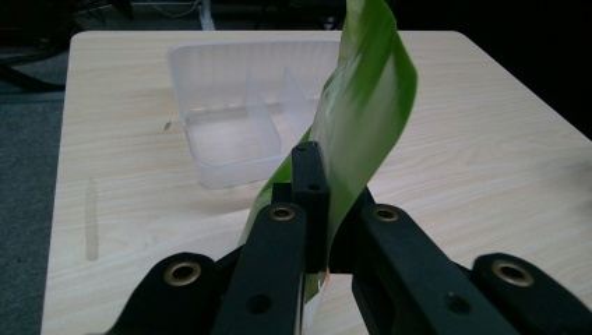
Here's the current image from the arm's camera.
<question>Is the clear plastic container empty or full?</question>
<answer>The clear plastic container is empty.</answer>
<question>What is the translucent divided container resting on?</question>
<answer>It is resting on the light-coloured table.</answer>
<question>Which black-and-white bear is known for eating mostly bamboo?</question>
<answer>The giant panda</answer>
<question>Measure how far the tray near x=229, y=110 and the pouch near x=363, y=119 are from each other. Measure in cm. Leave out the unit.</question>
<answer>34.1</answer>
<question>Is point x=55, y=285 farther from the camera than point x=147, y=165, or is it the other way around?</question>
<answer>point x=147, y=165</answer>
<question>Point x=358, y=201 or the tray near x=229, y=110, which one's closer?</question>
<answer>point x=358, y=201</answer>
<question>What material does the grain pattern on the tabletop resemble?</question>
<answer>Wood</answer>
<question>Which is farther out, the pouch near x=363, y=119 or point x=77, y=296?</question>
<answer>point x=77, y=296</answer>
